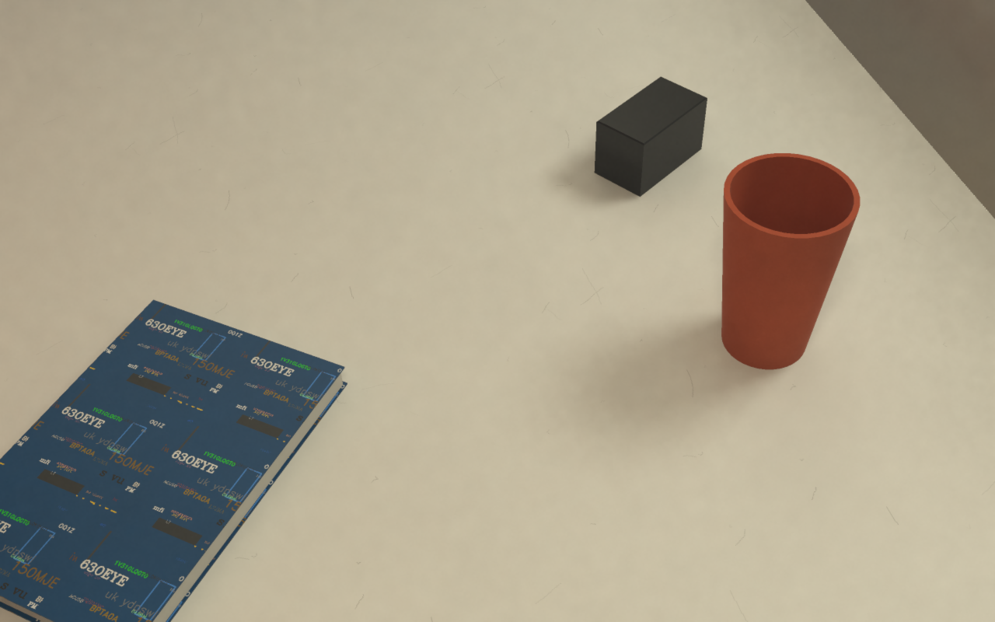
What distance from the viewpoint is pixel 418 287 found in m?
0.679

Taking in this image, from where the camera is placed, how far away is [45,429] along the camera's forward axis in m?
0.593

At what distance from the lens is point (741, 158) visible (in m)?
0.756

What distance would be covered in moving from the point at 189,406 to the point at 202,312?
0.273ft

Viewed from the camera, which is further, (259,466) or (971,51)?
(971,51)

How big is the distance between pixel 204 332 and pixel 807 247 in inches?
12.57

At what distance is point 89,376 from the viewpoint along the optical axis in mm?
618

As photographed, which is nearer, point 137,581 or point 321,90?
point 137,581

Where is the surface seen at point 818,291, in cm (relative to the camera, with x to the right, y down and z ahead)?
(15.9, -0.9, 58.5)

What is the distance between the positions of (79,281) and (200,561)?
0.227 metres

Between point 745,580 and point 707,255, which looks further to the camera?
point 707,255

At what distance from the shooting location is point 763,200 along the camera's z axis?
1.994ft

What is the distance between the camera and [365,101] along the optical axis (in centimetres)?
81.2

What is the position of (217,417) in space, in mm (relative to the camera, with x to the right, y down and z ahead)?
(-142, 54, 595)

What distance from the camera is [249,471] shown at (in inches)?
22.47

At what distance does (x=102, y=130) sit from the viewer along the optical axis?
2.612 feet
